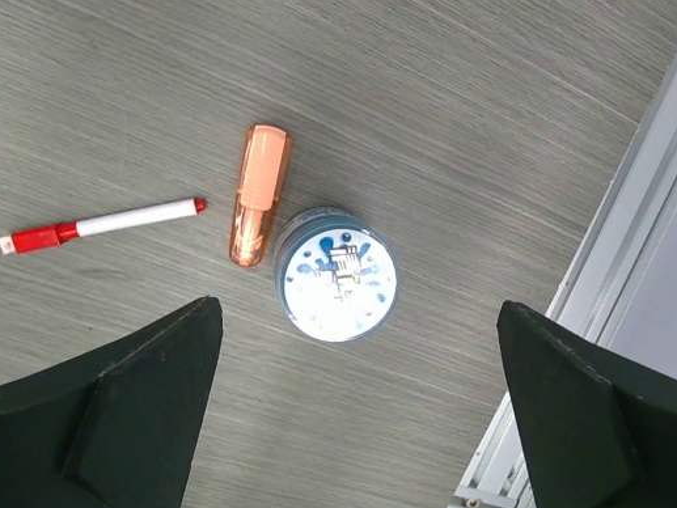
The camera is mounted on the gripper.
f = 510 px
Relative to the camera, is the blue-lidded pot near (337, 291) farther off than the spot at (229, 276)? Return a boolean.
False
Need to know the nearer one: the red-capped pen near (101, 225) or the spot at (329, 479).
The red-capped pen near (101, 225).
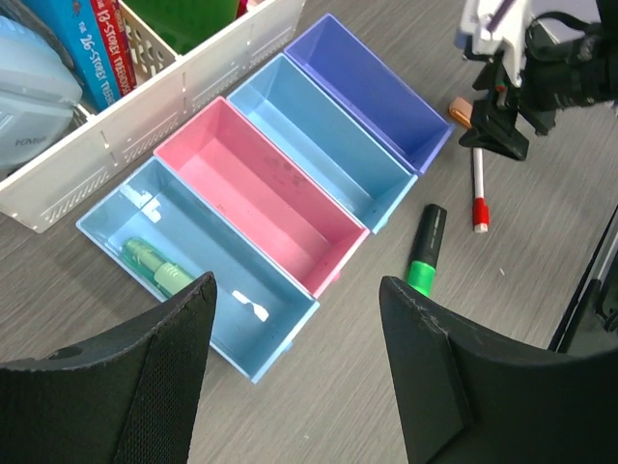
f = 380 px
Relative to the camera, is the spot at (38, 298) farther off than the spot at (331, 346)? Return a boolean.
False
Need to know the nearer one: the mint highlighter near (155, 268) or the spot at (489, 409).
The spot at (489, 409).
